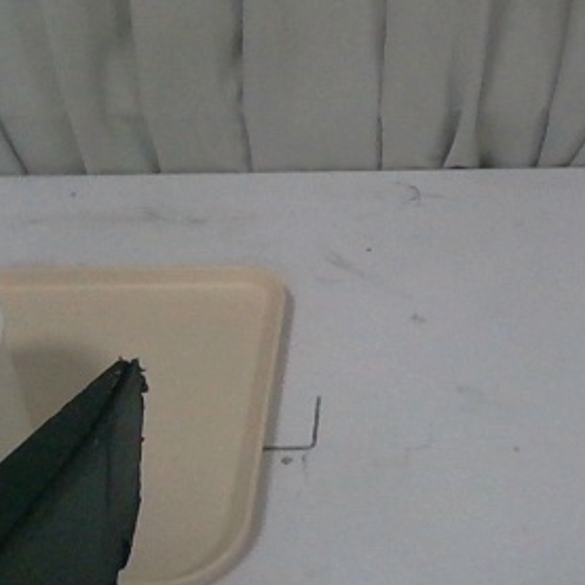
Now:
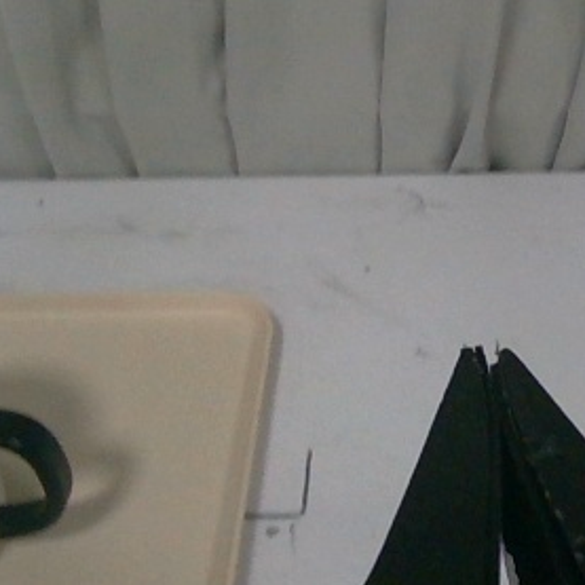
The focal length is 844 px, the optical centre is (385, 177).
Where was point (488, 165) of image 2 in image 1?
[478, 162]
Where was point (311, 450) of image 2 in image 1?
[320, 396]
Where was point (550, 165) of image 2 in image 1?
[534, 162]
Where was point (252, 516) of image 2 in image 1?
[269, 448]
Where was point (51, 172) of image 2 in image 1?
[82, 168]
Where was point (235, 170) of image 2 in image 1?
[249, 166]
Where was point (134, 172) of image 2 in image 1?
[157, 168]
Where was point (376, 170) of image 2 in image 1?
[377, 166]
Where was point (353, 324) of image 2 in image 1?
[357, 294]
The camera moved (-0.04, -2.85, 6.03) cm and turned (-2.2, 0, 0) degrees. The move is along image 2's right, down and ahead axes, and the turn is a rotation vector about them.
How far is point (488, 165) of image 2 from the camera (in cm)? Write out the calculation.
In image 1: (478, 162)
Lens distortion: small
With the camera's turn undone = (478, 162) rotated by (2.2, 0, 0) degrees = (478, 130)
Parallax in y = 130 - 165 = -35 px
Pixels from centre = 130 - 177 = -47 px
Depth = (focal length * move down - pixels from centre * move ahead) / parallax = (844 * (-2.85) - (-47) * 6.03) / (-35) = (-2405.4 - (-283.41)) / (-35) = -2121.99 / (-35) = 60.6 cm
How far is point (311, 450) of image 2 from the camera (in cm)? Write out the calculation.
In image 1: (320, 396)
Lens distortion: small
With the camera's turn undone = (320, 396) rotated by (2.2, 0, 0) degrees = (321, 362)
Parallax in y = 362 - 450 = -88 px
Pixels from centre = 362 - 177 = 185 px
Depth = (focal length * move down - pixels from centre * move ahead) / parallax = (844 * (-2.85) - 185 * 6.03) / (-88) = (-2405.4 - 1115.55) / (-88) = -3520.95 / (-88) = 40.0 cm
